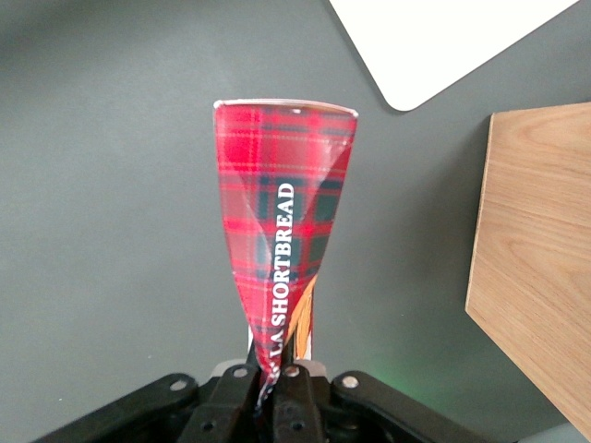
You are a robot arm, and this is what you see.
Question: Quick check: how far is pixel (252, 399) from pixel (228, 76)? I need it in cm. Digits only.
Answer: 53.8

Question: Compute the depth of pixel (252, 399) in camera coordinates. I need it in cm. Digits only.
Answer: 10.5

Question: In three-dimensional space, how far apart are pixel (402, 152) and pixel (93, 146)? I need it in cm. Digits only.
Answer: 50.3

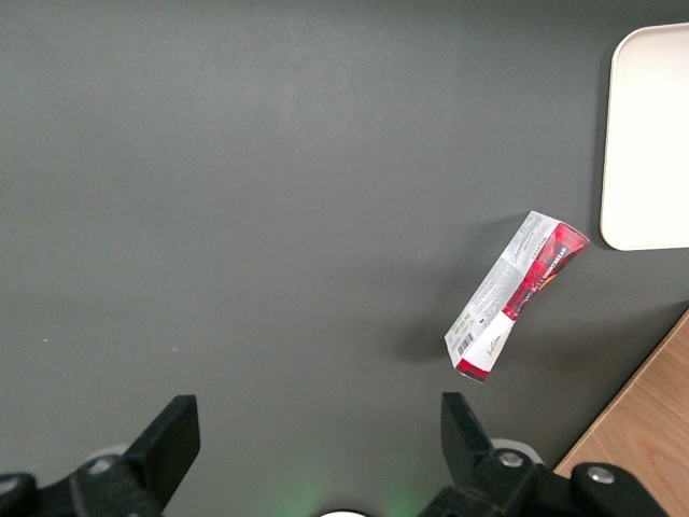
Question: Quick check: how far is pixel (615, 36) from pixel (40, 185)? I need it in cm. Digits only.
Answer: 78.2

Question: Compute the depth of pixel (40, 185) in camera coordinates. I need it in cm. Digits only.
Answer: 59.4

Question: In three-dimensional space, how far apart are pixel (192, 123) and pixel (38, 27)? I need it in cm. Digits only.
Answer: 22.8

